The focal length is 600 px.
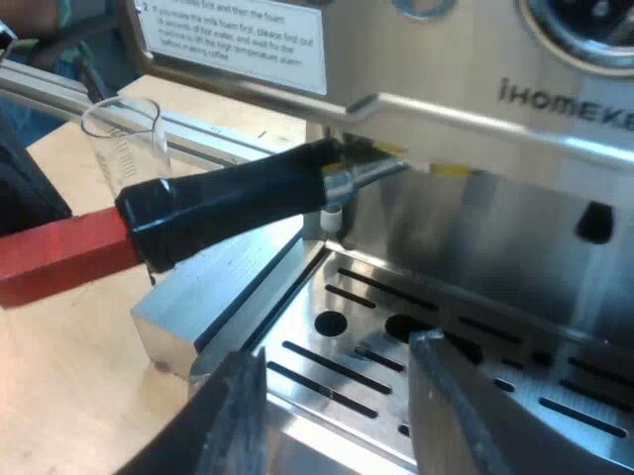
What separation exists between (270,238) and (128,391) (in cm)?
13.5

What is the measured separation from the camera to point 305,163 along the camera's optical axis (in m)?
0.27

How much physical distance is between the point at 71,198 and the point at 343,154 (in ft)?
1.16

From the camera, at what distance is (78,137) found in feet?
2.03

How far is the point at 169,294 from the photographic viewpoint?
0.38 meters

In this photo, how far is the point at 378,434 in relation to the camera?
0.30 metres

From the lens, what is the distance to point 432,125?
6.78 inches

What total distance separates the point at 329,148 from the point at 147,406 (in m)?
0.21

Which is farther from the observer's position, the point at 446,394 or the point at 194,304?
the point at 194,304

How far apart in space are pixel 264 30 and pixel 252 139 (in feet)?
1.26

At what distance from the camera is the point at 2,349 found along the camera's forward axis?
42.0 cm

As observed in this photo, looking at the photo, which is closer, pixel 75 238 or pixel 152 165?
pixel 75 238

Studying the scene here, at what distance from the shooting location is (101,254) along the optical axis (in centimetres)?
24.6

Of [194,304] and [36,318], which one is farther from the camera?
[36,318]

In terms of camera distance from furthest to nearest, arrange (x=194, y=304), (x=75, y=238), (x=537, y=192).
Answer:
(x=194, y=304) > (x=537, y=192) > (x=75, y=238)

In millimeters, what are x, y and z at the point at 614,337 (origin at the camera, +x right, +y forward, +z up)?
(155, 328, -48)

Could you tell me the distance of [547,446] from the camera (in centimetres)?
8.4

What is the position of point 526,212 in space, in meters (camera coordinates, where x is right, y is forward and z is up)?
(0.101, 0.307, 0.018)

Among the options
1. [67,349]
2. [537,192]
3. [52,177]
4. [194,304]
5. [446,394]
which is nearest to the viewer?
[446,394]

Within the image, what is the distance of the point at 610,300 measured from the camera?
12.34 inches

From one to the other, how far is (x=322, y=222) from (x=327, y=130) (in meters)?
0.06

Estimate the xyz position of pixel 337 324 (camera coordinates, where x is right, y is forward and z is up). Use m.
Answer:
(0.007, 0.351, -0.044)

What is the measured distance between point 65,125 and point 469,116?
0.57 meters
